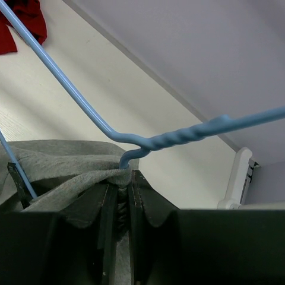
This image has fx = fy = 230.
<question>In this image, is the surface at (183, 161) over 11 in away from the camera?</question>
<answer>yep</answer>
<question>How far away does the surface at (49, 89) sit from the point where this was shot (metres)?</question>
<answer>0.437 m</answer>
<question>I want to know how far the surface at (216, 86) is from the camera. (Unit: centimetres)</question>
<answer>56.4 cm</answer>
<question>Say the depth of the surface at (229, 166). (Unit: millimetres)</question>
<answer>628 mm</answer>
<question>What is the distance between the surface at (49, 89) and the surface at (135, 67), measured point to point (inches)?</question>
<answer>8.7 in</answer>
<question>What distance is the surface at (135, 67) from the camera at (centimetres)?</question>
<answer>56.5 cm</answer>
